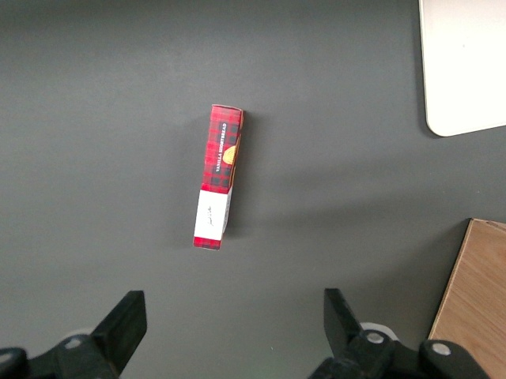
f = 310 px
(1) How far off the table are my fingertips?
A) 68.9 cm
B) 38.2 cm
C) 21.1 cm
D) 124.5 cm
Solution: B
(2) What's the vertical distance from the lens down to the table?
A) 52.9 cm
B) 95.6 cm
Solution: A
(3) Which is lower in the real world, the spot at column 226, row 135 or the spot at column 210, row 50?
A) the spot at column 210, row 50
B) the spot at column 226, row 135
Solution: A
